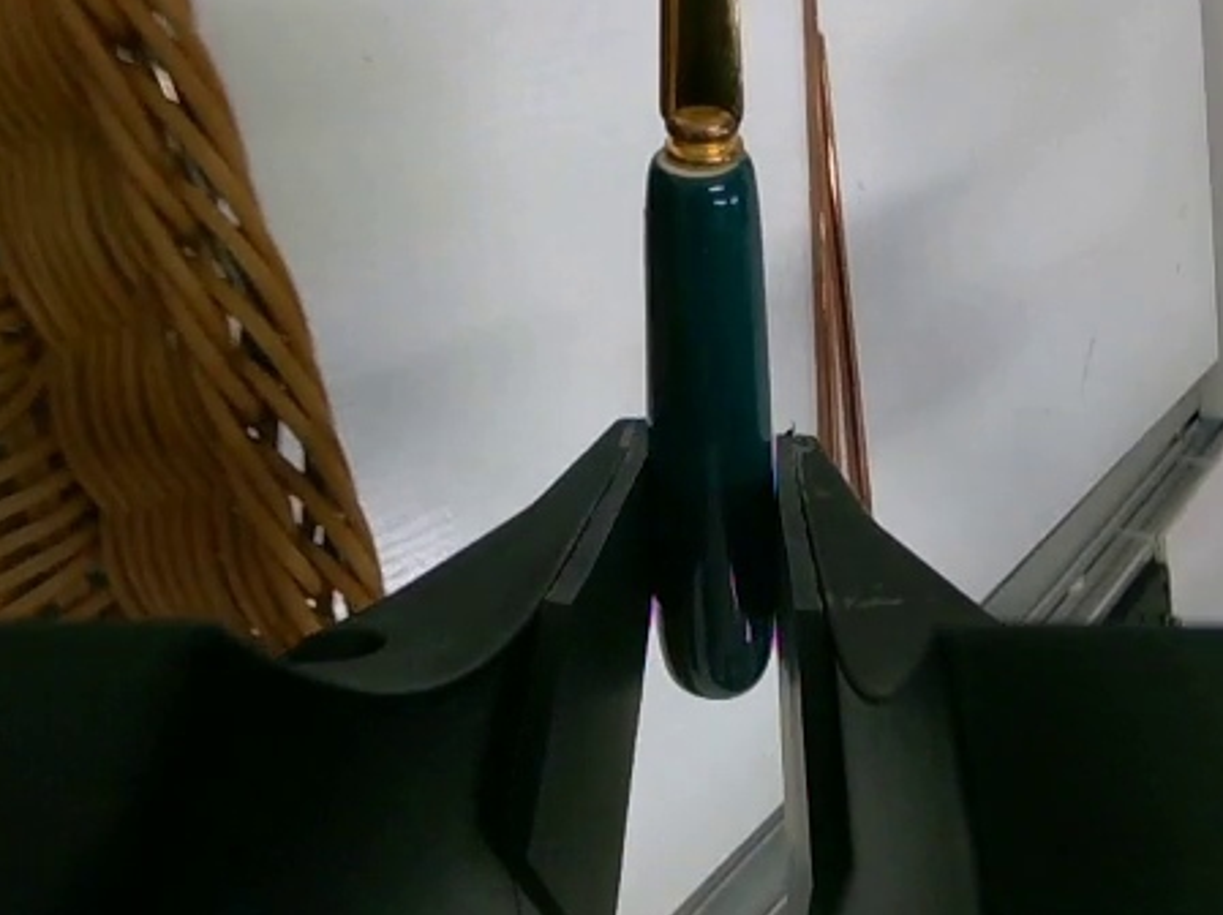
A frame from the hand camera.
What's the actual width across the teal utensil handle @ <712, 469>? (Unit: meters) 0.013 meters
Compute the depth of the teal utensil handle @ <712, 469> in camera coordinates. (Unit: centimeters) 11.8 centimeters
